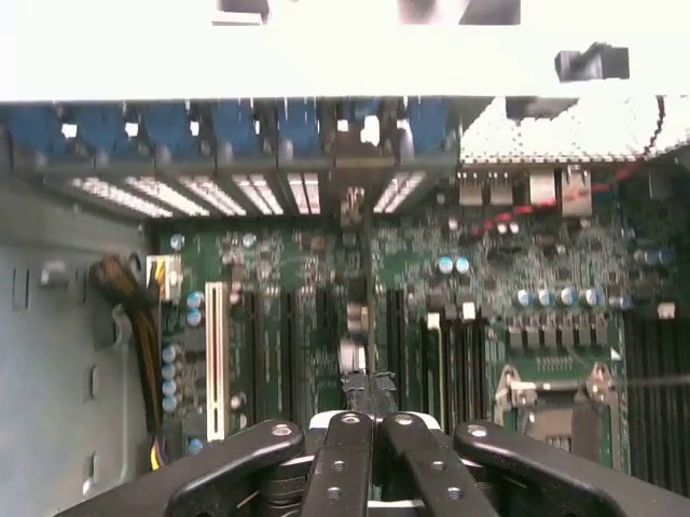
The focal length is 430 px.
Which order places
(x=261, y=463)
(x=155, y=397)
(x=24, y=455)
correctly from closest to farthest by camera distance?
(x=261, y=463)
(x=24, y=455)
(x=155, y=397)

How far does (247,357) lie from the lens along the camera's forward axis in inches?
9.58

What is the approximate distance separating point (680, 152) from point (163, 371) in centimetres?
29.2

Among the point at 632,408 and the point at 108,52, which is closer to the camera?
the point at 108,52

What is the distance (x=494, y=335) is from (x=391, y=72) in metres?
0.189

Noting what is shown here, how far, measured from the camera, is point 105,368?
198 mm

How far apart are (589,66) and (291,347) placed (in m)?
0.194

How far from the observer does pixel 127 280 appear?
18.1cm

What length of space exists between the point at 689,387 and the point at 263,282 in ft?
0.862

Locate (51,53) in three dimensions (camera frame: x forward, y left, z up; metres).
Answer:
(0.099, 0.069, 0.050)

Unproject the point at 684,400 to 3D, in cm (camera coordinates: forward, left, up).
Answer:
(25.2, -20.4, -8.2)

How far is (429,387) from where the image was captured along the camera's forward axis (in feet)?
0.803

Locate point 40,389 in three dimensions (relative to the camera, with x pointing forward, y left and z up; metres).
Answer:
(0.153, 0.111, -0.046)

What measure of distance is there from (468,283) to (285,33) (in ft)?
0.611

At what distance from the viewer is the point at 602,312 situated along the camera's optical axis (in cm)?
25.4

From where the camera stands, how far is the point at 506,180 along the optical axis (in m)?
0.239

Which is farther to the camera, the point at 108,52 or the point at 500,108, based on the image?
the point at 500,108

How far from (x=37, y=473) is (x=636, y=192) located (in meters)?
0.318

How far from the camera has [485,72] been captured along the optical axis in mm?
103

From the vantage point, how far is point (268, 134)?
0.453 ft

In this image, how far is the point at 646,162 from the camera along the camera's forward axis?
8.81 inches

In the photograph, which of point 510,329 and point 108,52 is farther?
point 510,329

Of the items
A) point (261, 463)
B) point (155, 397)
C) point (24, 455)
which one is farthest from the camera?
point (155, 397)
